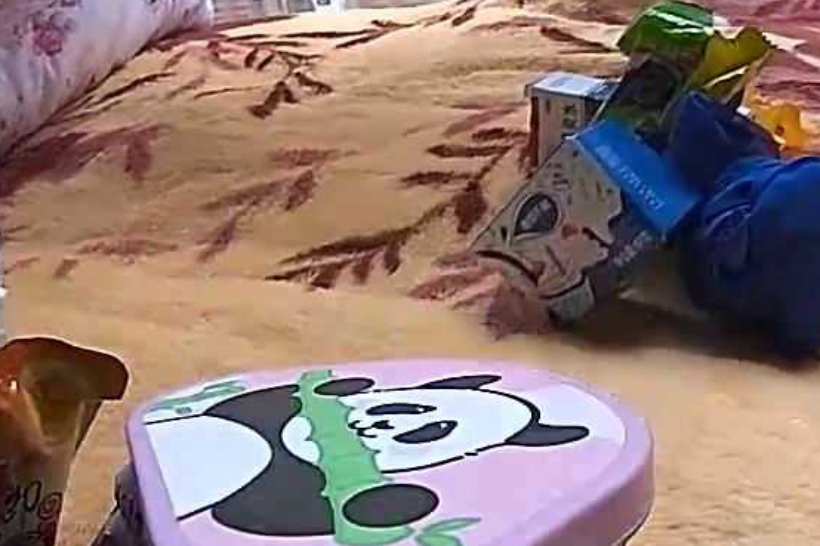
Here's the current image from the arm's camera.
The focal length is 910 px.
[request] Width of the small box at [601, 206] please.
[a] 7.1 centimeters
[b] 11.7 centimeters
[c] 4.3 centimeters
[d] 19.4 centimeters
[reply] a
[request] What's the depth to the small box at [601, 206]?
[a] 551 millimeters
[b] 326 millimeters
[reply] b
